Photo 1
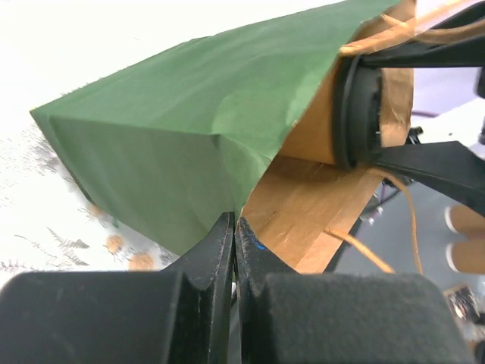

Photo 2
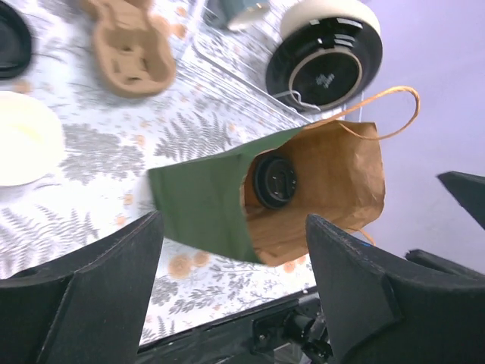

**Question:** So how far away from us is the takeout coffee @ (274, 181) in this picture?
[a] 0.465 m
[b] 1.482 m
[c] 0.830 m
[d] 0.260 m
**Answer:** a

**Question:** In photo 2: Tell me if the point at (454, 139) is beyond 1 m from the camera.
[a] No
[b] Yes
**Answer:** a

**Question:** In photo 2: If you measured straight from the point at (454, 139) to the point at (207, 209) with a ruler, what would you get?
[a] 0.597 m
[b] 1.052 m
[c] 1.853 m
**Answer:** a

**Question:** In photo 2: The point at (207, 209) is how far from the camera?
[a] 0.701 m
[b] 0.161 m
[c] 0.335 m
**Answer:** c

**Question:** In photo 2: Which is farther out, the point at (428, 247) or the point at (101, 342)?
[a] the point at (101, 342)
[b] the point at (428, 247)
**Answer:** b

